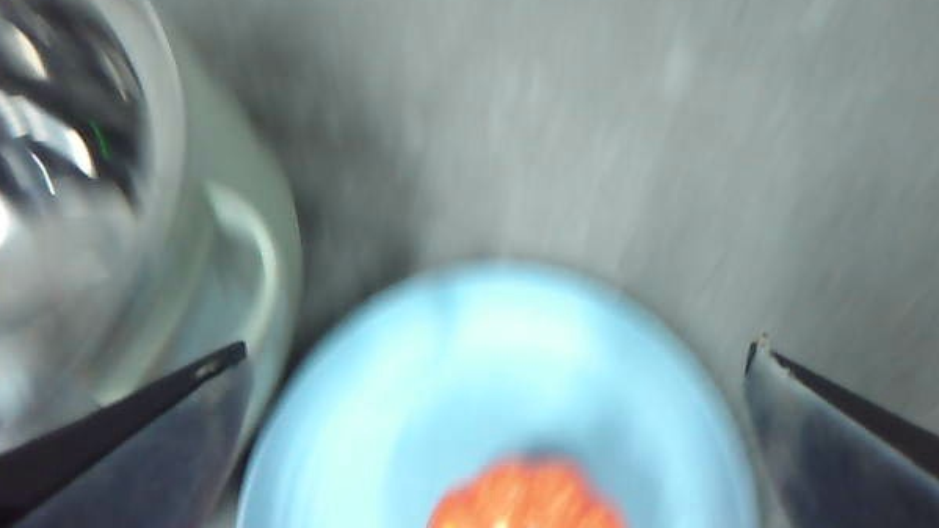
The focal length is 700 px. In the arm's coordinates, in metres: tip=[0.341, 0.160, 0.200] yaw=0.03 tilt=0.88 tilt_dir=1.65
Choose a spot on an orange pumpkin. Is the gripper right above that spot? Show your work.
Orange pumpkin: at (540, 505)
Where the gripper would land: (514, 480)
Error right in the picture ≈ 0.009 m
Error up in the picture ≈ -0.008 m
Picture right, in the arm's axes = (cos(yaw), sin(yaw)) = (cos(0.03), sin(0.03)) = (1.000, 0.030)
Picture up, in the arm's axes = (-sin(yaw), cos(yaw)) = (-0.030, 1.000)
Move = error right × picture right + error up × picture up = 0.009 × (1.000, 0.030) + (-0.008) × (-0.030, 1.000) = (0.009, -0.008) m
Goal = tip + move = (0.341, 0.160) + (0.009, -0.008) = (0.350, 0.152) m
Distance to move = √(0.009² + (-0.008)²) = 0.012 m
Lined up (within 0.02 m)? 0.012 < 0.02, so yes
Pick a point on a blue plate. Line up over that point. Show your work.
Blue plate: at (469, 367)
Where the gripper would land: (514, 480)
Error right in the picture ≈ -0.021 m
Error up in the picture ≈ 0.057 m
Picture right, in the arm's axes = (cos(yaw), sin(yaw)) = (cos(0.03), sin(0.03)) = (1.000, 0.030)
Picture up, in the arm's axes = (-sin(yaw), cos(yaw)) = (-0.030, 1.000)
Move = error right × picture right + error up × picture up = -0.021 × (1.000, 0.030) + 0.057 × (-0.030, 1.000) = (-0.023, 0.056) m
Goal = tip + move = (0.341, 0.160) + (-0.023, 0.056) = (0.318, 0.216) m
Distance to move = √((-0.023)² + 0.056²) = 0.061 m
Lined up before the move (within 0.02 m)? 0.061 ≥ 0.02, so no
